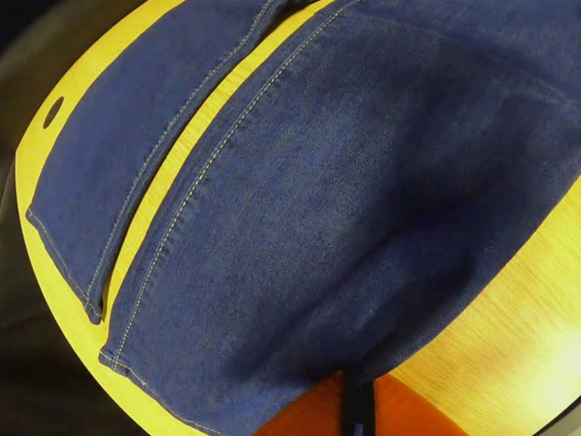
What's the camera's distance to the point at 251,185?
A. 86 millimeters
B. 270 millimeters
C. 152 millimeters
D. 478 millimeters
C. 152 millimeters
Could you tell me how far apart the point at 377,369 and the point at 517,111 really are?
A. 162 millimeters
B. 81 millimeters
A. 162 millimeters
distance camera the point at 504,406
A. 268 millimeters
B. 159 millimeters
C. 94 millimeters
C. 94 millimeters
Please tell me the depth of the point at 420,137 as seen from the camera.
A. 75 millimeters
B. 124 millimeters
B. 124 millimeters
